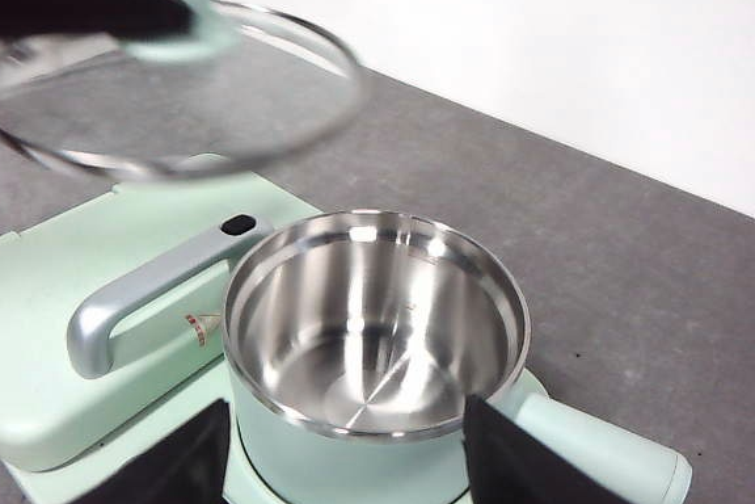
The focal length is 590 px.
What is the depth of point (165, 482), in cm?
8.8
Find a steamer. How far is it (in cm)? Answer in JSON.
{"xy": [375, 357], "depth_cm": 36.9}
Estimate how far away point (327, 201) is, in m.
0.614
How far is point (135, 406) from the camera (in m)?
0.341
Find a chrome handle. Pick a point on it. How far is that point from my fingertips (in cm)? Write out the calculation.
Where the fingertips would meet: pixel (350, 417), depth ~ 12.3 cm
Chrome handle: pixel (151, 281), depth ~ 33.3 cm
Forward = object depth - fingertip depth = 33.3 - 12.3 = 21.0 cm
Right of the fingertips ~ -11.1 cm
Down from the fingertips ~ -2.6 cm
Straight-line distance = sqrt(forward**2 + right**2 + down**2) = sqrt(21.0**2 + (-11.1)**2 + (-2.6)**2) = 23.9 cm
